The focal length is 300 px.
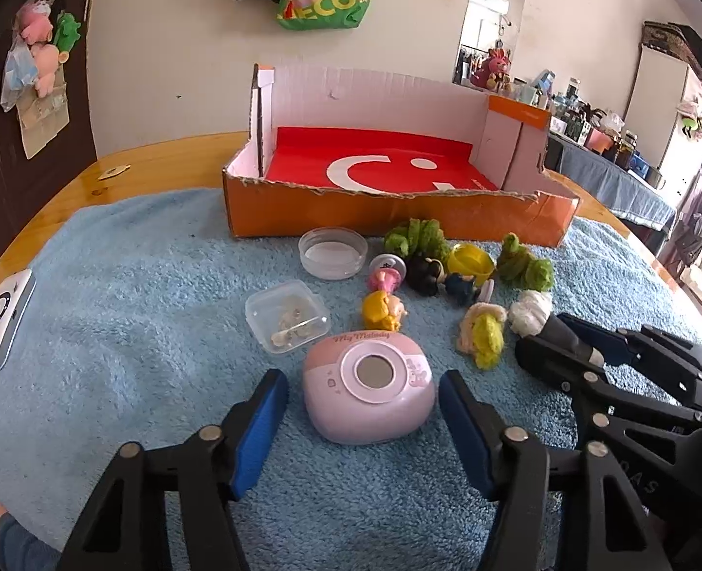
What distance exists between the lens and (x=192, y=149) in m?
0.367

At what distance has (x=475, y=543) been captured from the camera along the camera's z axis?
72 mm

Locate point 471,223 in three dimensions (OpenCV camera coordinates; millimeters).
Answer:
(84, -44, 196)

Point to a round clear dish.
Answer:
(333,253)

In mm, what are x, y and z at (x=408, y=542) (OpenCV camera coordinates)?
(19, 90, 75)

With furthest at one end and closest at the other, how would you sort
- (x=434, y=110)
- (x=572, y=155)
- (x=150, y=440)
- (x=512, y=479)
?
(x=572, y=155), (x=434, y=110), (x=150, y=440), (x=512, y=479)

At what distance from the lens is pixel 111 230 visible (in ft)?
0.644

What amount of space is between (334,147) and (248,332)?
0.926 feet

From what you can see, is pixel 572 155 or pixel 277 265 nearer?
pixel 277 265

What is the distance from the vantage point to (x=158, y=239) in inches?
7.43

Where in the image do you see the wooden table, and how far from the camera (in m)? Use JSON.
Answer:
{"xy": [168, 155], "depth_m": 0.352}

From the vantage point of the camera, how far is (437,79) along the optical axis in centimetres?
108.7

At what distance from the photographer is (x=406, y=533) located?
7.7cm

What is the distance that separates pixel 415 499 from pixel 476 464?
36mm

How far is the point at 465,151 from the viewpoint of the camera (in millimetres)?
358

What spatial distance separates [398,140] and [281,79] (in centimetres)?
16.5

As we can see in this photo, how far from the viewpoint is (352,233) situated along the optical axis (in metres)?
0.187

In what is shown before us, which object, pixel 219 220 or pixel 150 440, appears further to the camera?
pixel 219 220

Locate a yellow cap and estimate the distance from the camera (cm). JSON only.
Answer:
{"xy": [471, 260], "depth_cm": 17.9}

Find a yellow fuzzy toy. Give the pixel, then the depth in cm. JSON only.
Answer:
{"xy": [482, 333], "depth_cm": 13.4}

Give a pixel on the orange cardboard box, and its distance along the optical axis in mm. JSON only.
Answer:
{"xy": [401, 211], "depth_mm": 178}

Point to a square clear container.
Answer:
(287, 321)

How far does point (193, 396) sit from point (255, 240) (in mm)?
115
